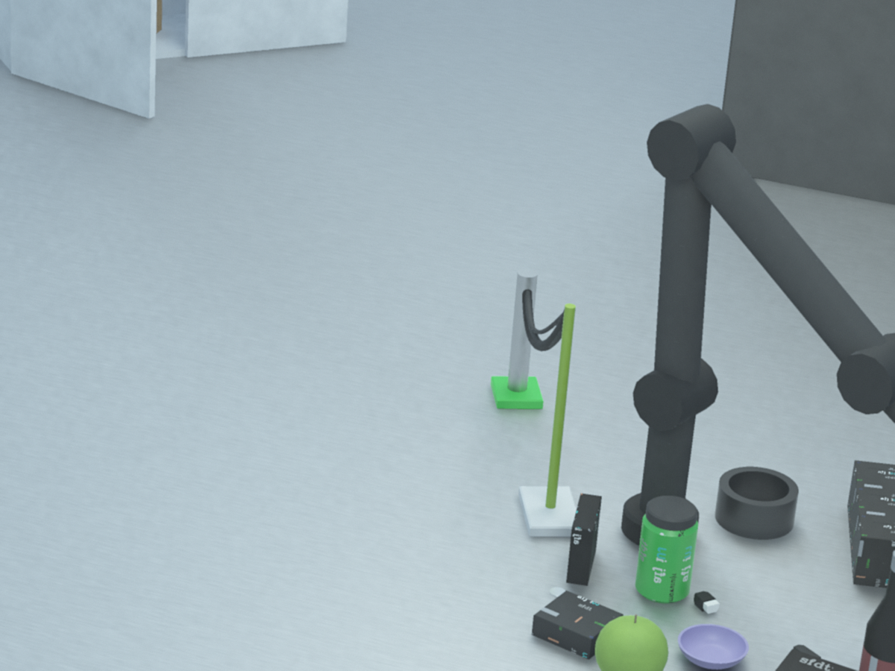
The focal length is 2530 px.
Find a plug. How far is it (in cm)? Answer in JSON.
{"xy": [705, 602], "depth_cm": 296.3}
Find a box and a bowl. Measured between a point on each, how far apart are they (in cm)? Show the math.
Box: pixel (583, 539), depth ≈ 297.5 cm
Bowl: pixel (712, 646), depth ≈ 289.6 cm
Difference in the image plane ≈ 18.4 cm
Depth difference = 297.5 - 289.6 = 7.9 cm
Total distance = √(difference in the image plane² + depth difference²) = √(18.4² + 7.9²) = 20.0 cm
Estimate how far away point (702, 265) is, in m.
2.952
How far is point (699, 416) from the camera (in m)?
3.411
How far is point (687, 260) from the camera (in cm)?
294.0
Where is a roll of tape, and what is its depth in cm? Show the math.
Location: (756, 502)
Edges: (716, 497), (795, 508)
Apparent size = √((795 - 716)² + (508 - 497)²) = 80 px
True size ≈ 9.8 cm
Depth = focal length · true size / apparent size = 2530 · 9.8 / 80 = 309.9 cm
